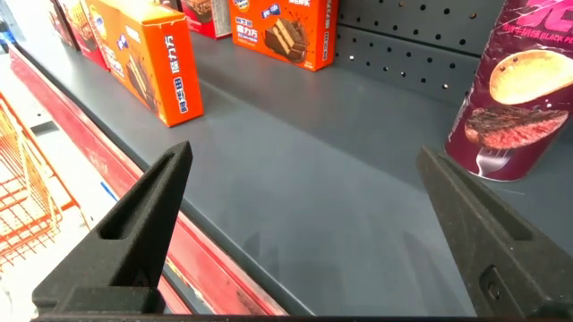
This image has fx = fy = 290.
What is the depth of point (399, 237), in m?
0.199
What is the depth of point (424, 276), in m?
0.177
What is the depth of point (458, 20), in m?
0.335
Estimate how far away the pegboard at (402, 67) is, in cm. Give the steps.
True span ~ 5.8 cm
Endpoints: (397, 86), (409, 42)
Apparent span = sqrt((409 - 397)**2 + (86 - 42)**2) = 46 px
Depth = focal length * true span / apparent span = 290 * 5.8 / 46 = 36.6 cm
